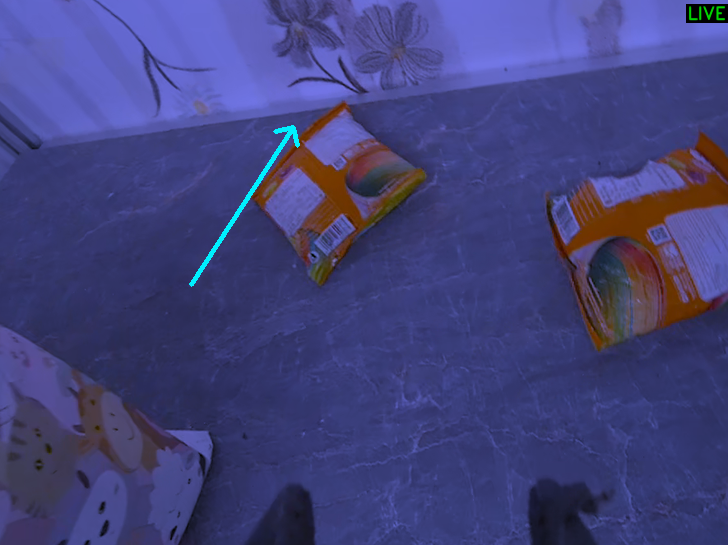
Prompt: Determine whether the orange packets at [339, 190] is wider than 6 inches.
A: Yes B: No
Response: B

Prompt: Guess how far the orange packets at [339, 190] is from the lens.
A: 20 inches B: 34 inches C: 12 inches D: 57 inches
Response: A

